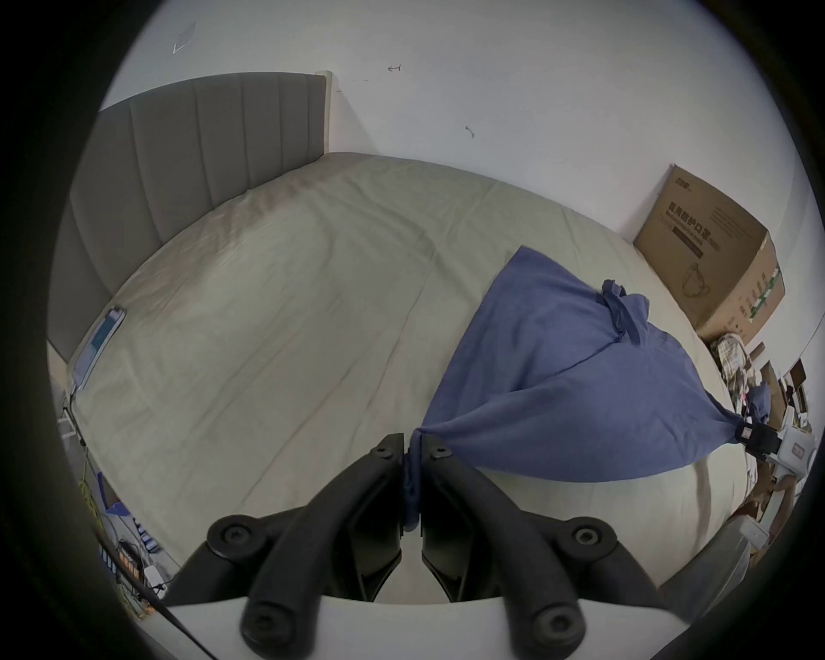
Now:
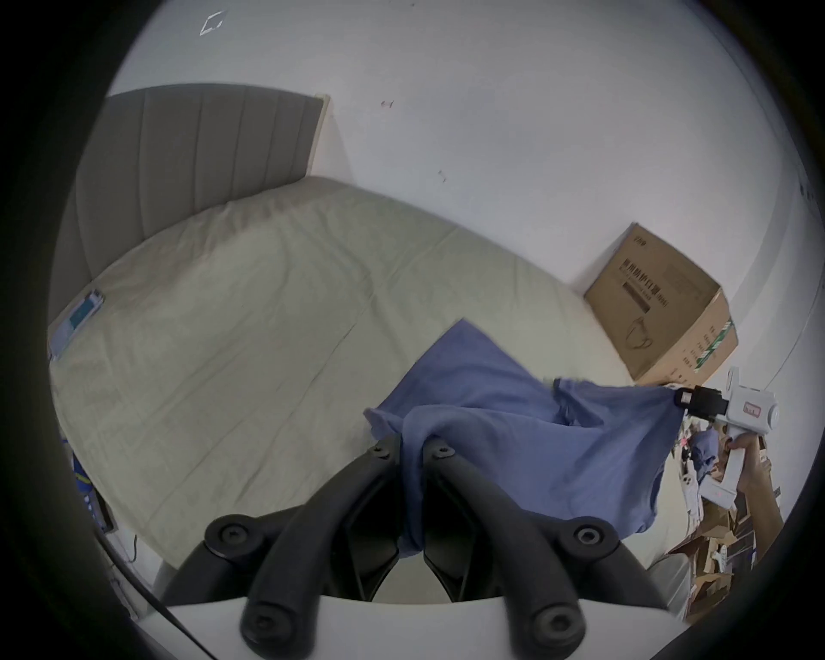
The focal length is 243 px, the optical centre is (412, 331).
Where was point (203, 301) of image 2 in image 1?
[239, 289]
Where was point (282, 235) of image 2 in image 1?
[317, 208]
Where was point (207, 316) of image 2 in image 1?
[245, 303]
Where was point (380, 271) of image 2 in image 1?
[434, 229]
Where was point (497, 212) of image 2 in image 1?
[534, 162]
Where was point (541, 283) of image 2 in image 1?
[593, 231]
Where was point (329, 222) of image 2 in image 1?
[364, 189]
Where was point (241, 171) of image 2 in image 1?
[257, 157]
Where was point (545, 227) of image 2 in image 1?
[585, 173]
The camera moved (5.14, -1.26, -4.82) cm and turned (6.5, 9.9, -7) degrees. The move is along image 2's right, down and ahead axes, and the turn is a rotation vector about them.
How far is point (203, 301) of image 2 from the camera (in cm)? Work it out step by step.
Match in image 1: (239, 289)
Lens distortion: too large to triangulate
Estimated depth: about 27.5 cm
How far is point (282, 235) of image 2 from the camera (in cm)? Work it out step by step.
Match in image 1: (317, 208)
Lens distortion: too large to triangulate
Estimated depth: about 46.0 cm
